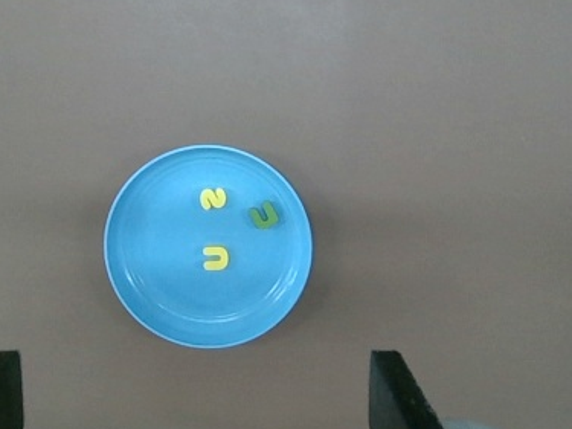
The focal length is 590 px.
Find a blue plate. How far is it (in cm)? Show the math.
Pixel: (208, 231)
Edge pixels: (104, 246), (311, 246)
Size in the image = 311 - 104 = 207 px
Physical size: about 19.8 cm
Depth = focal length * physical size / size in the image = 590 * 19.8 / 207 = 56.4 cm
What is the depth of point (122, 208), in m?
0.567
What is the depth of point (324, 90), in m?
0.568
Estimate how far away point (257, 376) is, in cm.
59.7
